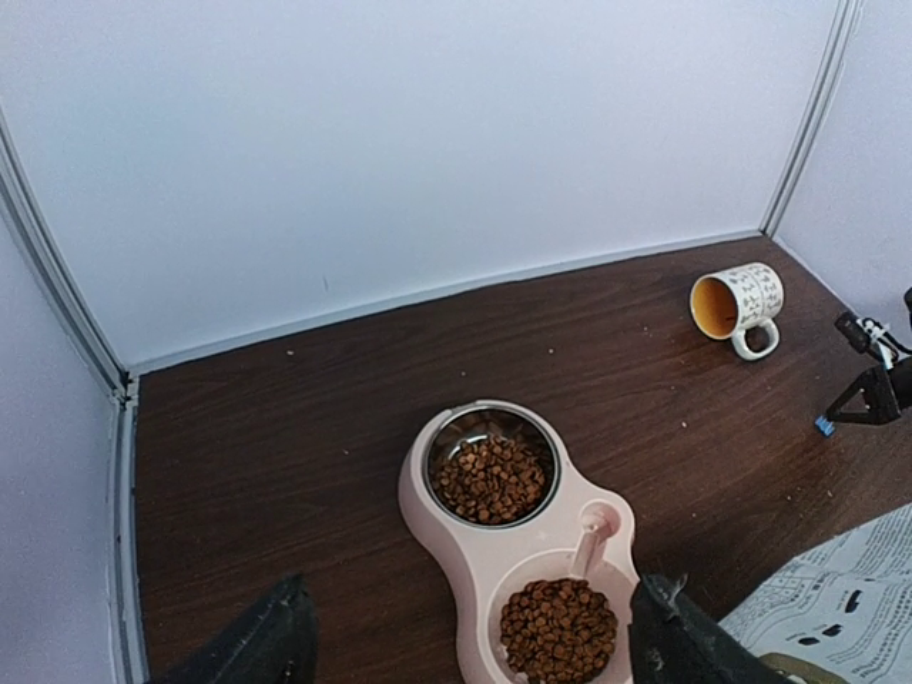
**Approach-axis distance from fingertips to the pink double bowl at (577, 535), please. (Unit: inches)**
8.1 in

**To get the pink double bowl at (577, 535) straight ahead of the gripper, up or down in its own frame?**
Down

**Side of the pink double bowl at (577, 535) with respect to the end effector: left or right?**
Right

